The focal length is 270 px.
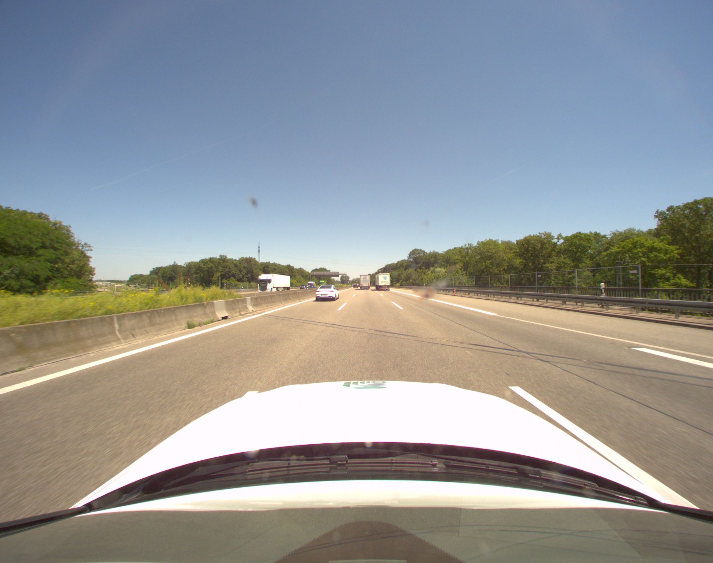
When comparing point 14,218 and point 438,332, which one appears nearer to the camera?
point 438,332

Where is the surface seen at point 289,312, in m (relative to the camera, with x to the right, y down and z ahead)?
(-4.21, 1.91, 15.63)

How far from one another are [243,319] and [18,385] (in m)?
8.47

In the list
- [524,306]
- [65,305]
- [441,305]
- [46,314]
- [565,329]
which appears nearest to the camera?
[46,314]

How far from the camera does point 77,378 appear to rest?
15.1 ft

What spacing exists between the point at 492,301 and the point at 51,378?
879 inches

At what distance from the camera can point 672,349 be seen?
584 centimetres

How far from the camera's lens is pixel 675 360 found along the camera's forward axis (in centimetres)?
498

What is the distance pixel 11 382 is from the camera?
15.1 ft

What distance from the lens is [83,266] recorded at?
200 ft

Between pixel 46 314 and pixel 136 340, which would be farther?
pixel 136 340

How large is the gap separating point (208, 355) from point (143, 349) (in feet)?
7.21

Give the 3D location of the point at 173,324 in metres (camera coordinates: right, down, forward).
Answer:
(-6.56, 1.52, 9.29)

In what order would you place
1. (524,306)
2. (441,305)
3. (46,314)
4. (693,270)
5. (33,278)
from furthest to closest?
(693,270)
(33,278)
(441,305)
(524,306)
(46,314)

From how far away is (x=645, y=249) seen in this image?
3893cm

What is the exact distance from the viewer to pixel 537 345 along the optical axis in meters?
6.41

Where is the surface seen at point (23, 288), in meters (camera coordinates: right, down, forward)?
(-32.72, 0.79, 25.85)

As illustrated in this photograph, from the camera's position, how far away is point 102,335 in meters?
6.85

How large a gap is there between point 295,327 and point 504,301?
16.1 m

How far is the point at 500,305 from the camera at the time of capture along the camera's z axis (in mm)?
17802

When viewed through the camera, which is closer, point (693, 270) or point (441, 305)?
point (441, 305)

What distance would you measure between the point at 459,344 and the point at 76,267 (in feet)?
278

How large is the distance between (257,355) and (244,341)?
2006 mm
